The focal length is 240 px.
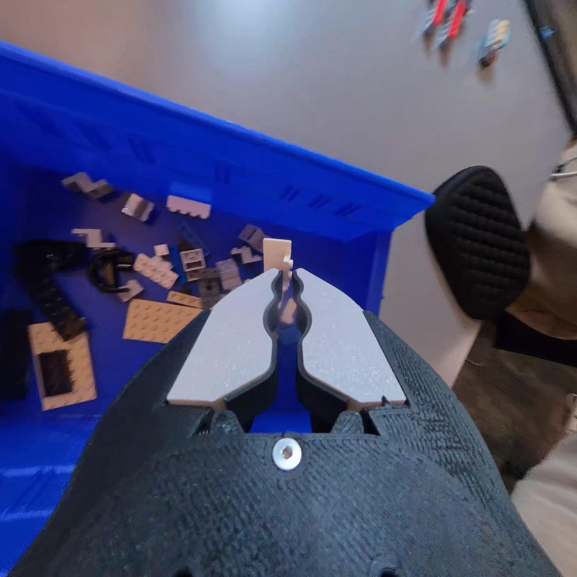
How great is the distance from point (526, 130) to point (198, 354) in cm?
49.5

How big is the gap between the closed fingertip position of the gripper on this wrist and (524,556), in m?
0.12

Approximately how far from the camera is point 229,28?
0.693ft

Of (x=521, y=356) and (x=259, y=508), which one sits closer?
(x=259, y=508)

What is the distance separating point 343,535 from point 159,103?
15.7cm

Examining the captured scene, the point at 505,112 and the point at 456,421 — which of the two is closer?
the point at 456,421

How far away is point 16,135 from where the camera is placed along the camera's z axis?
0.14 meters

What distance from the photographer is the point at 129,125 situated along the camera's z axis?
123mm

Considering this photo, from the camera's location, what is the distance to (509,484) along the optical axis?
152.5 cm

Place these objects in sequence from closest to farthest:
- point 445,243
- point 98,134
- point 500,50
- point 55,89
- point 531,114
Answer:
1. point 55,89
2. point 98,134
3. point 445,243
4. point 500,50
5. point 531,114

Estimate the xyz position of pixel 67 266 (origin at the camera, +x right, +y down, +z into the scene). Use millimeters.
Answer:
(-161, -16, 176)

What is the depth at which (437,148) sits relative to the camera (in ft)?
0.94

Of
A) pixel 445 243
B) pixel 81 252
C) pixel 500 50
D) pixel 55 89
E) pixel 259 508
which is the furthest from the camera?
pixel 500 50

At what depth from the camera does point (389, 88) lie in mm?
263

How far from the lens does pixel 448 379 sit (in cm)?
31.1

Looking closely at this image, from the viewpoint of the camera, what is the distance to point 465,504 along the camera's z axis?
0.143 ft

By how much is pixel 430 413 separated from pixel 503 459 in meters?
2.21

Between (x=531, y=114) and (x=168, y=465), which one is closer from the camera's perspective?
(x=168, y=465)

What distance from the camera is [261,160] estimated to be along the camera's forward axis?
0.14 metres

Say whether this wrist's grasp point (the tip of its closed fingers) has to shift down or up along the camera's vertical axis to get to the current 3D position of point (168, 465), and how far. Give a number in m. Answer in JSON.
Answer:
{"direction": "down", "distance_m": 0.044}

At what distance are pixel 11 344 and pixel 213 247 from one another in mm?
156

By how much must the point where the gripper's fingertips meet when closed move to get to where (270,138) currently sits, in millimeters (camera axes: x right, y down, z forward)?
(-9, -68, -20)

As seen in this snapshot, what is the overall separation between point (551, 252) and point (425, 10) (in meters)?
0.34

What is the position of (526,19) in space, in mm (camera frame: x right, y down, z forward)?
(314, -353, 318)

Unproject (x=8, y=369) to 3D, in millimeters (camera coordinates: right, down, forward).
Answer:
(-198, 57, 171)

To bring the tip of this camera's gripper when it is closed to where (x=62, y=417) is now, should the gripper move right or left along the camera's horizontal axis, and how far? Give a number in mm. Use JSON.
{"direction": "left", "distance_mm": 171}

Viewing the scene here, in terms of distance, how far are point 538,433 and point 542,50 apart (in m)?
2.21
